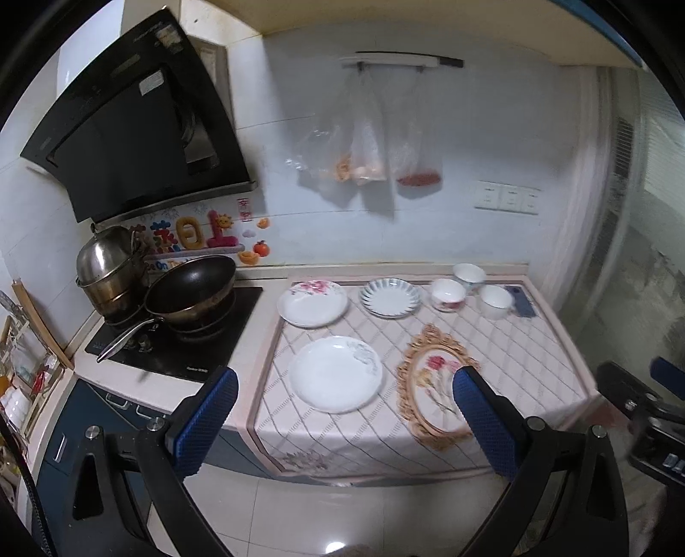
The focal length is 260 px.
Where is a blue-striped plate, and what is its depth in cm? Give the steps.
Location: (391, 297)
Edges: (360, 298), (421, 298)
Size in pixels = 421 - 360 = 61 px
Actual size: about 18.6 cm
Depth = focal length * actual size / size in pixels = 260 * 18.6 / 61 = 79.3 cm
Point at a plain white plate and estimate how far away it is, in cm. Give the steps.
Location: (335, 374)
Edges: (290, 386), (382, 363)
Size in pixels = sqrt((382 - 290)^2 + (386 - 363)^2) = 95 px
Actual size: about 21.2 cm
Depth = focal length * actual size / size in pixels = 260 * 21.2 / 95 = 58.0 cm
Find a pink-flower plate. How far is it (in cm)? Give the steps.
Location: (313, 303)
Edges: (278, 304), (348, 304)
Size in pixels = 348 - 278 = 70 px
Actual size: about 20.9 cm
Depth = focal length * actual size / size in pixels = 260 * 20.9 / 70 = 77.6 cm
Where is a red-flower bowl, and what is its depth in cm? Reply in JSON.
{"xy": [448, 294], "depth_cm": 71.6}
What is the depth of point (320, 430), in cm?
46.8
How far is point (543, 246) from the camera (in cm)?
76.7
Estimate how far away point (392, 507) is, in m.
0.845
